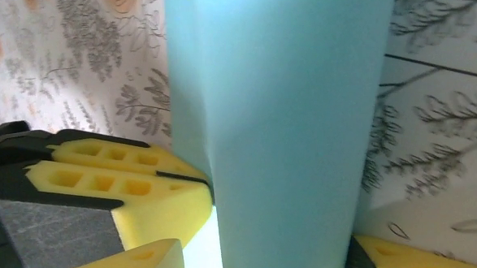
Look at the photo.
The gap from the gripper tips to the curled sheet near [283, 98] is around 4.7 centimetres.
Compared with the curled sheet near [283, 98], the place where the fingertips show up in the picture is lower.
